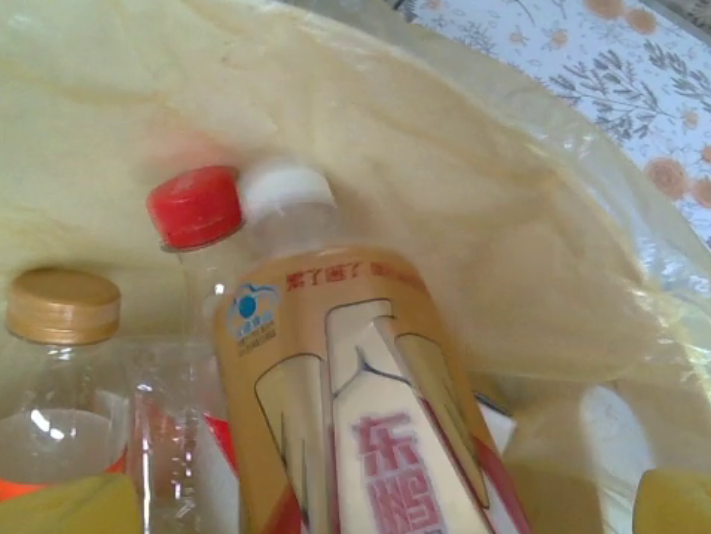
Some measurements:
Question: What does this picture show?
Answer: It shows a few plastic bottles with different coloured caps lying in a pale yellow plastic bag.

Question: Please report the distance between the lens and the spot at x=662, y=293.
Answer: 126 millimeters

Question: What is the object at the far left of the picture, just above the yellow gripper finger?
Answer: A clear bottle with a gold cap

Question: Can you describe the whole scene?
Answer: Several bottles sit inside an open, yellowish plastic bag, including one with a gold-brown label and Chinese characters in front. A white surface with a floral pattern shows past the edge of the bag at the upper right. Two yellow gripper fingers poke in at the bottom corners.

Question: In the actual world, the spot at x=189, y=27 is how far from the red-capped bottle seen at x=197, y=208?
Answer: 65 millimeters

